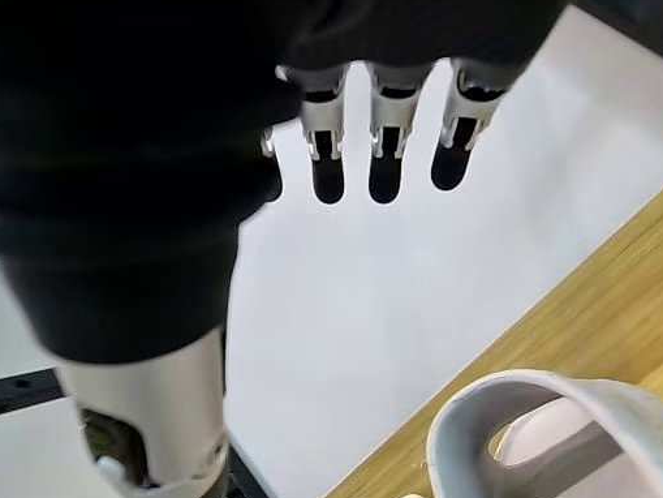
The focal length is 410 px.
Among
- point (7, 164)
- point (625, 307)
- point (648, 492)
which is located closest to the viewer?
point (7, 164)

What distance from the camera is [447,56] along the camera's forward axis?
0.247ft

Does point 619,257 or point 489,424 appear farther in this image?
point 619,257

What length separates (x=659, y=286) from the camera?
0.836 ft

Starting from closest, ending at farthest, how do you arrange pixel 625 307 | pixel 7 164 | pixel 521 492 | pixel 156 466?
1. pixel 7 164
2. pixel 156 466
3. pixel 521 492
4. pixel 625 307

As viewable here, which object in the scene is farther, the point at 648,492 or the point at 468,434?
the point at 468,434

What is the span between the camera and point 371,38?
0.069m

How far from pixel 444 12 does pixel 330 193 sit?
170mm

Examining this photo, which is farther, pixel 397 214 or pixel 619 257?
pixel 397 214

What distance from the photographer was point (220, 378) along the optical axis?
73mm

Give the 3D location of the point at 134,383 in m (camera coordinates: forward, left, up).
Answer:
(0.056, 0.028, -0.019)

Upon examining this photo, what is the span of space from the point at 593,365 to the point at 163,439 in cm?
28.1

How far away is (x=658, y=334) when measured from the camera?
25.3 centimetres

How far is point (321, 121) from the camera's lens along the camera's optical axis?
0.186m

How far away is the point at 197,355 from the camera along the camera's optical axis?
61mm

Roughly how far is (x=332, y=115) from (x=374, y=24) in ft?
0.414

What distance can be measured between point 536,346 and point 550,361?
0.013m

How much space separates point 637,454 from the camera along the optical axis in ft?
0.391

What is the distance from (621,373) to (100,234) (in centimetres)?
30.5

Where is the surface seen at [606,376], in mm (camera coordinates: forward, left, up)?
(261, -170, -79)

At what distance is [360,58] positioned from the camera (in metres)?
0.073

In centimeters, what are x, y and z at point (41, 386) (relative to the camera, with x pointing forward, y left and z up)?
(36.6, 27.5, -13.0)
